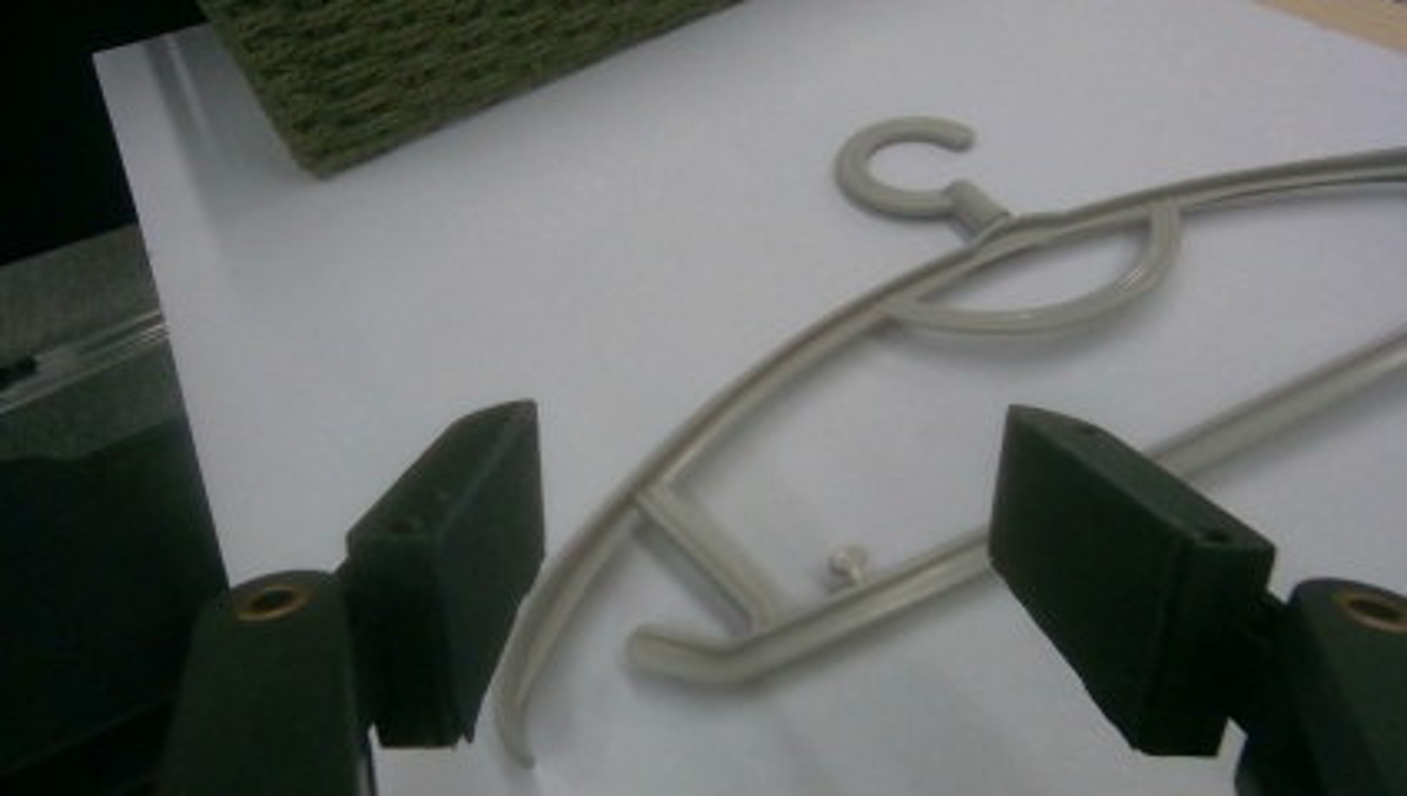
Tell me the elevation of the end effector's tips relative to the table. 9.5 cm.
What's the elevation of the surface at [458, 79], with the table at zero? 1.9 cm.
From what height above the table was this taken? 19.0 cm.
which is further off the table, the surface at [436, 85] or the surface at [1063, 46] The surface at [436, 85].
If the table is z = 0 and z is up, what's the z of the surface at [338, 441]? 0.0 cm.
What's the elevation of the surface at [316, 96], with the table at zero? 3.5 cm.
